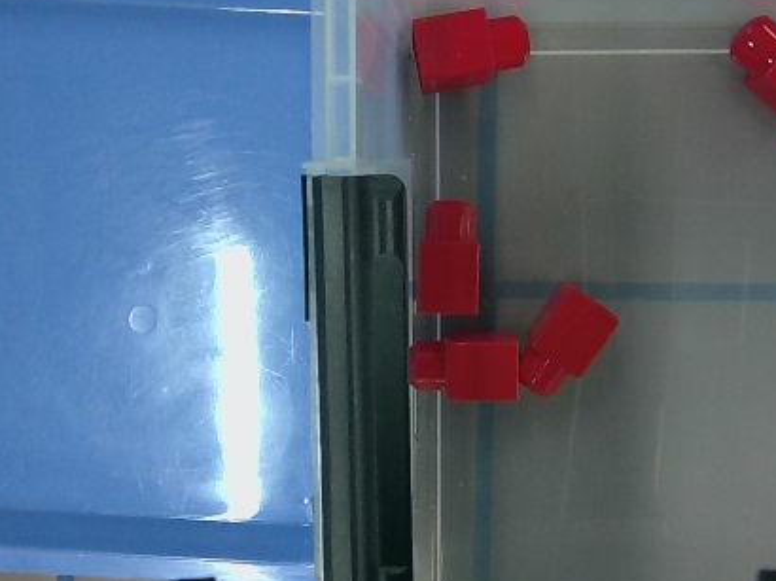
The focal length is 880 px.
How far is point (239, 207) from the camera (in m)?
0.473
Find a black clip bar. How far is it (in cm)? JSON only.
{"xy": [362, 409], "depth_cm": 30.5}
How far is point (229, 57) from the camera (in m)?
0.465
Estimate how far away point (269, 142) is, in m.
0.470
